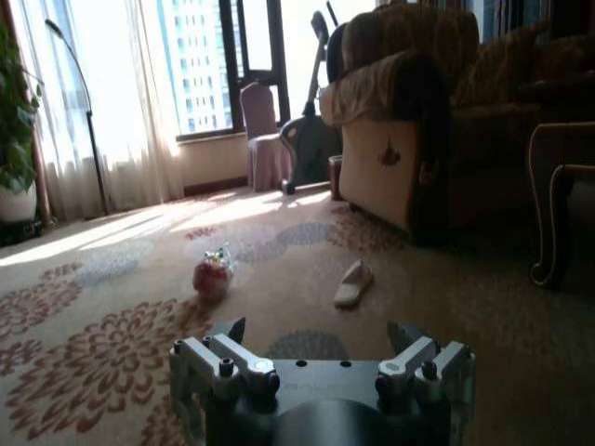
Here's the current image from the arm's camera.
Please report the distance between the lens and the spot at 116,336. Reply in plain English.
3.5 feet, roughly.
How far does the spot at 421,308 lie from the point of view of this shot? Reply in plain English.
That's 3.2 feet.
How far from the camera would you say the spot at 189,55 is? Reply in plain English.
Approximately 11.4 feet.
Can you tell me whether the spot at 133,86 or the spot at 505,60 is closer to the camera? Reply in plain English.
That's the spot at 505,60.
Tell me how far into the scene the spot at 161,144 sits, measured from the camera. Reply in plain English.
About 11.0 feet.
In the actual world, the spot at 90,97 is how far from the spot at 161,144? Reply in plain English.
I get 2.4 feet.
